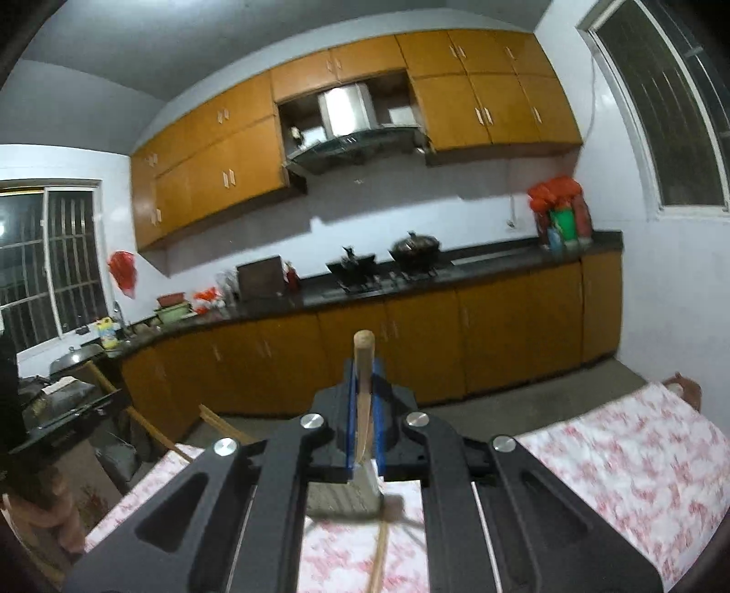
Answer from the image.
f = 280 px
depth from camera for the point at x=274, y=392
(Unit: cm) 169 centimeters
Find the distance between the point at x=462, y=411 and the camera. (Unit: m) 1.45 meters
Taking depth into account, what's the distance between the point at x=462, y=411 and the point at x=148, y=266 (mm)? 2821 millimeters
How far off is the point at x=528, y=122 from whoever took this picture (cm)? 130 centimeters
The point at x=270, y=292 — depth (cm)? 208 centimeters
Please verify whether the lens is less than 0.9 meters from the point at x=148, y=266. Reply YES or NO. NO
